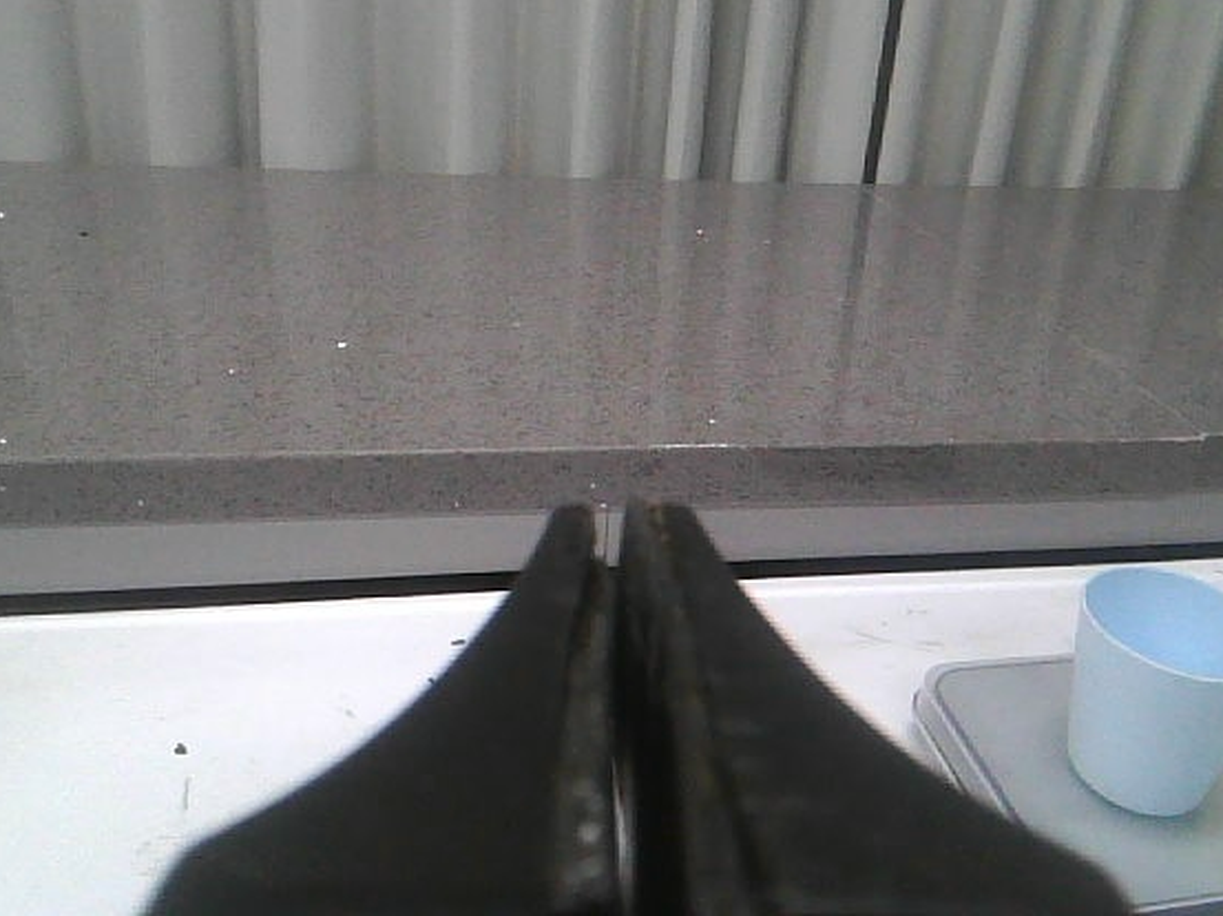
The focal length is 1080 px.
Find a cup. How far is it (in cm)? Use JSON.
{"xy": [1197, 671], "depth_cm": 46.2}
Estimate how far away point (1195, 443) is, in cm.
67.8
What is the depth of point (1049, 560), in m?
0.707
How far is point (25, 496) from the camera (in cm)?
57.9
